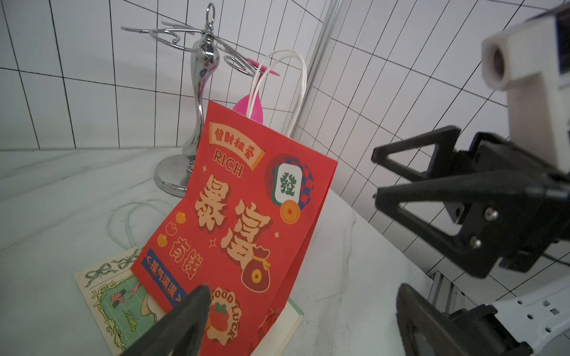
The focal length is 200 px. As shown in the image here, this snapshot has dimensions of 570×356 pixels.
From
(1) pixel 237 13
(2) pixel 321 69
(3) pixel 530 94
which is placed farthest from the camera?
(2) pixel 321 69

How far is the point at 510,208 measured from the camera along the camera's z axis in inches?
4.52

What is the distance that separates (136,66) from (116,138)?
176 mm

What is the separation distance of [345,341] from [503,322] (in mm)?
235

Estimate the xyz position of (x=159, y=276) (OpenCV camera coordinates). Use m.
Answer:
(-0.188, 0.127, 0.276)

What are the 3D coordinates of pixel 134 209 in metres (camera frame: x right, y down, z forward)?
(-0.300, 0.054, 0.372)

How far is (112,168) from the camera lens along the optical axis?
42.4 cm

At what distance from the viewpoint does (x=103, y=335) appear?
0.766ft

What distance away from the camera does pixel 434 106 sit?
54.6 cm

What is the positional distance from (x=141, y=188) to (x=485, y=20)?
0.839 m

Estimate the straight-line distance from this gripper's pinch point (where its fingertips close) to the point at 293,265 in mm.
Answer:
133

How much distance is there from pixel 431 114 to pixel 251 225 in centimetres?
57.2

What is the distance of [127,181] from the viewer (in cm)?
41.4

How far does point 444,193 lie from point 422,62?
0.581 m

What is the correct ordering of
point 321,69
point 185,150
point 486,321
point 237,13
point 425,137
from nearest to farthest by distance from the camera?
point 425,137 → point 486,321 → point 185,150 → point 237,13 → point 321,69

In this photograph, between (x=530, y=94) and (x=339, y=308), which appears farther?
(x=339, y=308)

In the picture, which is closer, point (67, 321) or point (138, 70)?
point (67, 321)

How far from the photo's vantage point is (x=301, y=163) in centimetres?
21.7

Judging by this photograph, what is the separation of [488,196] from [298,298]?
1.096 feet

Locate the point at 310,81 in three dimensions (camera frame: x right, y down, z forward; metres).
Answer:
(0.063, -0.361, 0.793)

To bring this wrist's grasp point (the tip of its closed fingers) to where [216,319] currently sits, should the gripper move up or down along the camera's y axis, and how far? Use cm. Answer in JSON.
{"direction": "down", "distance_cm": 10.8}

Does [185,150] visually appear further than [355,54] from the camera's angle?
No

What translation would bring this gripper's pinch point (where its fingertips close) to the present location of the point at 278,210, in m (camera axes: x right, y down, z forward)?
(-0.019, -0.016, 0.135)

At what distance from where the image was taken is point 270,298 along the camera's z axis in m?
0.220

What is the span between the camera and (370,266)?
50.4cm

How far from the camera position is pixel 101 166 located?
0.418 m

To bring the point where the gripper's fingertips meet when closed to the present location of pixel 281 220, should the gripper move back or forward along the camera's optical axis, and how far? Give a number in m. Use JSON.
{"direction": "forward", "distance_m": 0.132}
